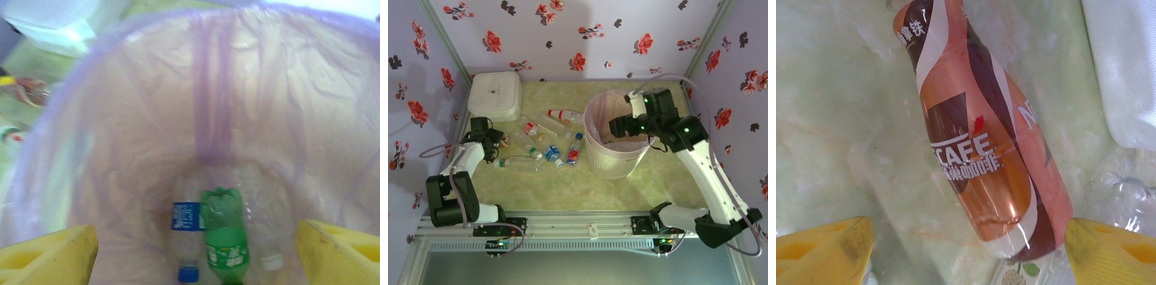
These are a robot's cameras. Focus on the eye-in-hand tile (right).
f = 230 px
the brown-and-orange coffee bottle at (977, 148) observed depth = 10.4 centimeters
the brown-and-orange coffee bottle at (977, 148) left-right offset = 0.4 centimeters to the right
